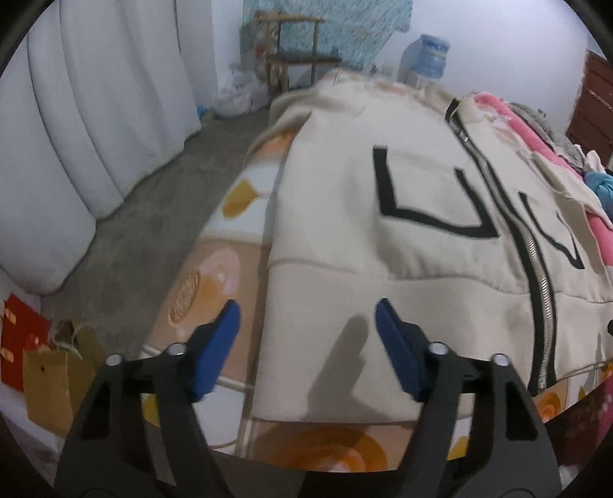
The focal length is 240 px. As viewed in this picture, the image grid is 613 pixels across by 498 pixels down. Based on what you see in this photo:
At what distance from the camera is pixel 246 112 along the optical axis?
1399 millimetres

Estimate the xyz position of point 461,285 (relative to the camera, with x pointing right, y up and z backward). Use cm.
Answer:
(11.5, -3.1, -14.7)

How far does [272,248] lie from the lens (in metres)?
0.16

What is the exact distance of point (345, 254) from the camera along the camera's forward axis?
6.31 inches

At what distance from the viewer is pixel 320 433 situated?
0.315 ft

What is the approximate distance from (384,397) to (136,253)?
36.36 inches

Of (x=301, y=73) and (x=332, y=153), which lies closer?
(x=332, y=153)

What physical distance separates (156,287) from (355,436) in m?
0.77

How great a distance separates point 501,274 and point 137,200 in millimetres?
1236

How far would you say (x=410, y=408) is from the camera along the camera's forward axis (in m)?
0.10

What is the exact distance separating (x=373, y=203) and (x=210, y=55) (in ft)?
5.70

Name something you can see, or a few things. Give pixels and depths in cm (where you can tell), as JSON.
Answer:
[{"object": "jacket", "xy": [402, 199], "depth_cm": 19.1}, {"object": "metal zipper", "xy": [544, 291]}]

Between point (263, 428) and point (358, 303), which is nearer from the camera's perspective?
point (263, 428)

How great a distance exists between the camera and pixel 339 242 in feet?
0.55

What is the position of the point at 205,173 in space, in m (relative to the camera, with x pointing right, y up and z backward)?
(-0.483, 0.335, -1.006)

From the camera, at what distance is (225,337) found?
93 millimetres

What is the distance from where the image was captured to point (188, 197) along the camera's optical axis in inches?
35.71

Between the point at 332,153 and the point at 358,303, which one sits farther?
the point at 332,153
